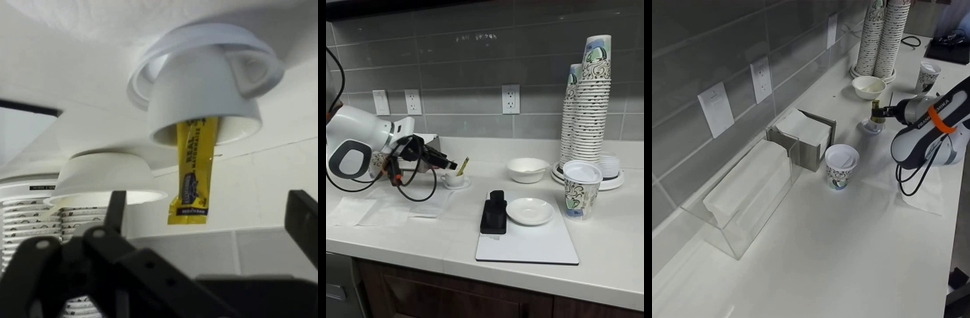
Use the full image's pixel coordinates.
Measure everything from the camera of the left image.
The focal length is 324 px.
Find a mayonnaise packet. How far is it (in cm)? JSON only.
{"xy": [194, 170], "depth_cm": 18.3}
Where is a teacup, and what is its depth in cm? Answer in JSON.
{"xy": [203, 89], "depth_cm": 15.4}
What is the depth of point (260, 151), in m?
0.43
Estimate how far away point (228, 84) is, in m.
0.16
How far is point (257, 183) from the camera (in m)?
0.43
